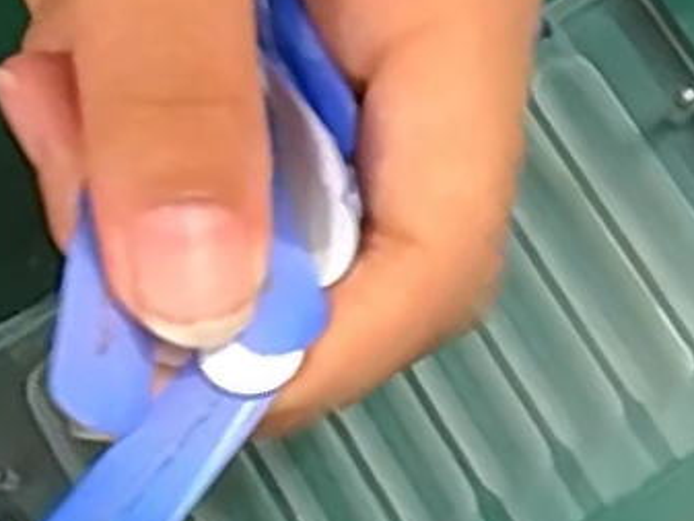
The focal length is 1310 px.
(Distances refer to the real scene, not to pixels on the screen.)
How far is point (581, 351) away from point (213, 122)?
0.07m

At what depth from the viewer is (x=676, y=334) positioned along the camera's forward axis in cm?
18.3

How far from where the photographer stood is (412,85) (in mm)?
137

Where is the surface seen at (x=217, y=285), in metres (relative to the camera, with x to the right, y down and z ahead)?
(-0.013, 0.003, 0.137)

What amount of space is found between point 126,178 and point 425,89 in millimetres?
32

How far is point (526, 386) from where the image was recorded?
0.602 feet

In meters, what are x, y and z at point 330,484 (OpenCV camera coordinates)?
(-0.002, 0.031, 0.183)

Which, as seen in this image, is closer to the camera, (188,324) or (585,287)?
(188,324)

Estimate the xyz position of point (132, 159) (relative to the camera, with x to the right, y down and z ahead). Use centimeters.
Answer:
(-2.1, -1.0, 13.5)

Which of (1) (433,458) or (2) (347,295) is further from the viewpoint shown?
(1) (433,458)

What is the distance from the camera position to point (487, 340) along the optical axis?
0.19 metres

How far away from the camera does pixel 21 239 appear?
0.22m

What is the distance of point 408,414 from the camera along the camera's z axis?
0.18 metres

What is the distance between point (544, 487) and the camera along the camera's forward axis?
179mm

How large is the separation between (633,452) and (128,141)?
85mm

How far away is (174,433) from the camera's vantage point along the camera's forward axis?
0.436 ft

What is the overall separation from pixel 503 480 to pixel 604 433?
1.6 centimetres

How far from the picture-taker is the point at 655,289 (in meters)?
0.18

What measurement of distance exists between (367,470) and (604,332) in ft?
0.13

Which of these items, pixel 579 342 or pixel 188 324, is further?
pixel 579 342

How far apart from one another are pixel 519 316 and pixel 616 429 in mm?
21
